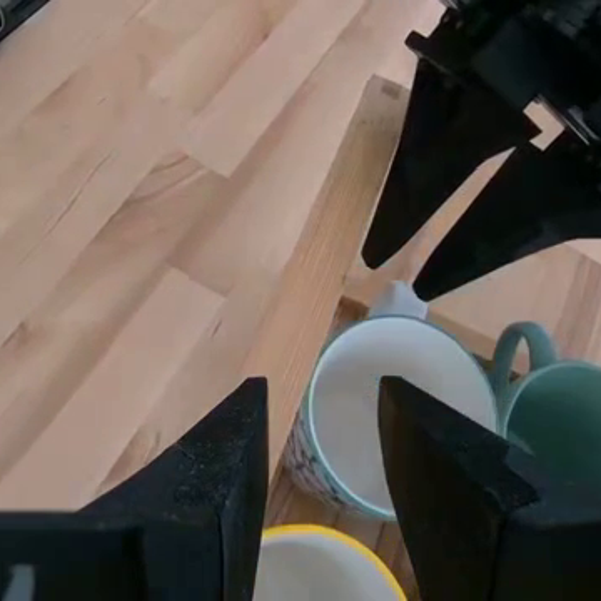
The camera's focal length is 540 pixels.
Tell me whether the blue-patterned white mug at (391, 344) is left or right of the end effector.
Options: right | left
right
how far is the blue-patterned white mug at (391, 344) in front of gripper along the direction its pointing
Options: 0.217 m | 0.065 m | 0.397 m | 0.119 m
0.119 m
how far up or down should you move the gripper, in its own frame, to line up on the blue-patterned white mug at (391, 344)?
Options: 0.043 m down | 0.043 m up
0.043 m down
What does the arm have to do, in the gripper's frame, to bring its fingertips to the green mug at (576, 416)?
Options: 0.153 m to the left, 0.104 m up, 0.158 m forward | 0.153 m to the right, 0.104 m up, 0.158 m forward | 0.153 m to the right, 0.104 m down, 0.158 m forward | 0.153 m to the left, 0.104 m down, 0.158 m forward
0.153 m to the right, 0.104 m down, 0.158 m forward
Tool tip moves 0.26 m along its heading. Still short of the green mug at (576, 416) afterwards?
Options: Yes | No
No
